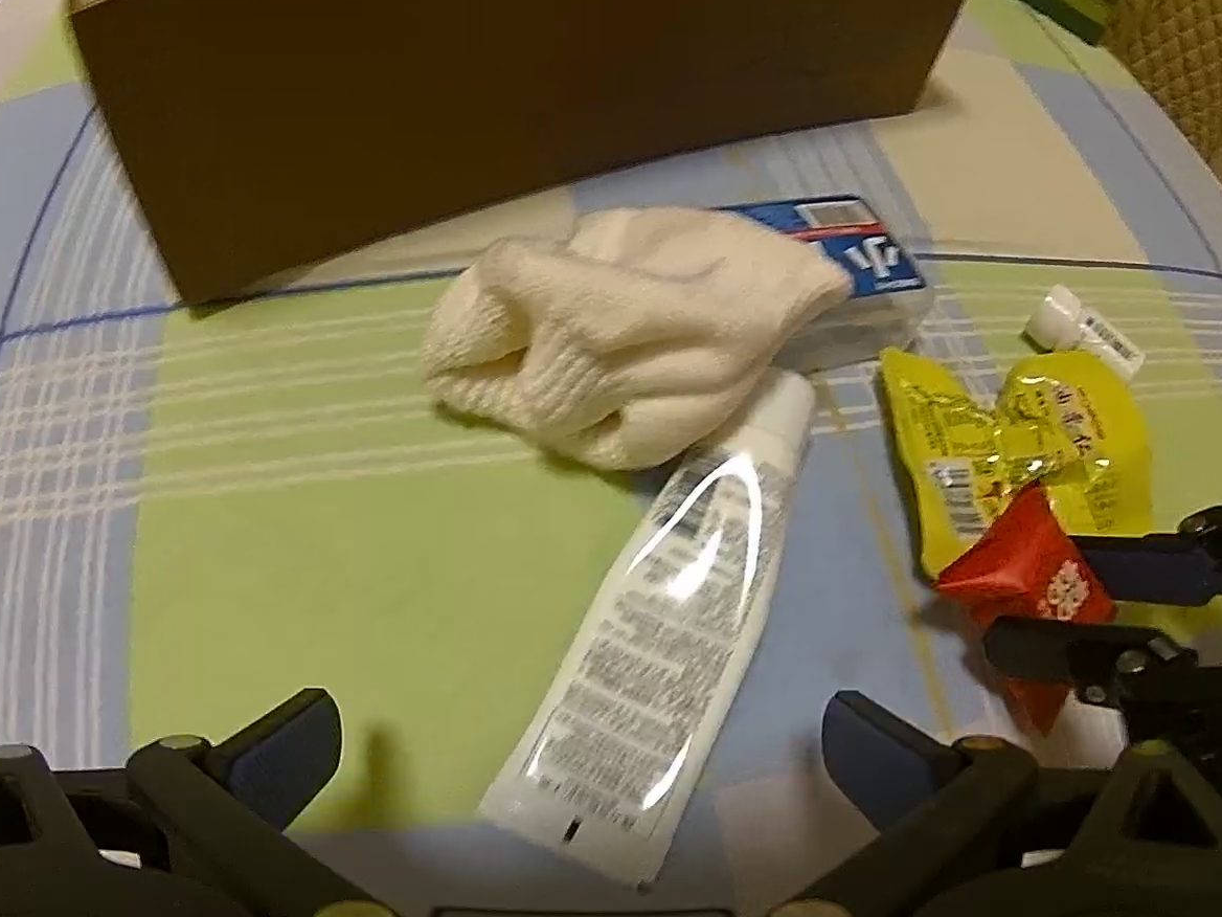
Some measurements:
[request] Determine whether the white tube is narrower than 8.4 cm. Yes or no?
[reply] yes
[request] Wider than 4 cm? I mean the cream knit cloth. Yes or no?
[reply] yes
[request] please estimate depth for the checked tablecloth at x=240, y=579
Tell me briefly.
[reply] I'd estimate 19.7 cm.
